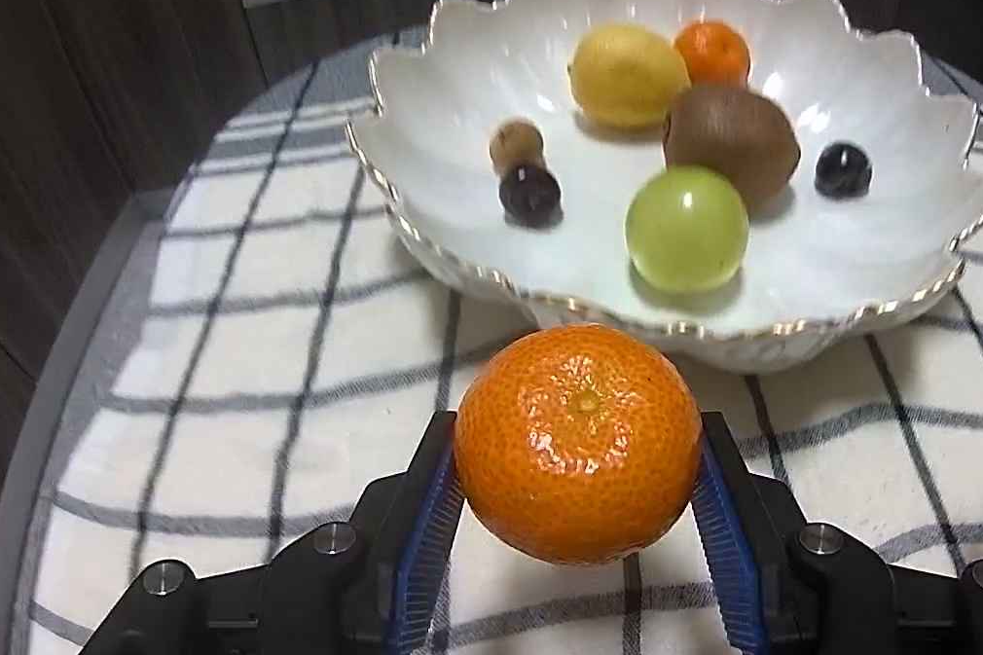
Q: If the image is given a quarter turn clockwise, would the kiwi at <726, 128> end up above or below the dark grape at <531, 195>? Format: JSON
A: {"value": "below"}
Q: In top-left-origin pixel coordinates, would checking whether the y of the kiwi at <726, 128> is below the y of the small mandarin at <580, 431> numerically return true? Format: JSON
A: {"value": "yes"}
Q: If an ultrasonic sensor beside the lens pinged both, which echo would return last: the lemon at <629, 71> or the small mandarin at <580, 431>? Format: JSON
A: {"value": "the lemon"}
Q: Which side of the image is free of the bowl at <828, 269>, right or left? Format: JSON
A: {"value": "left"}
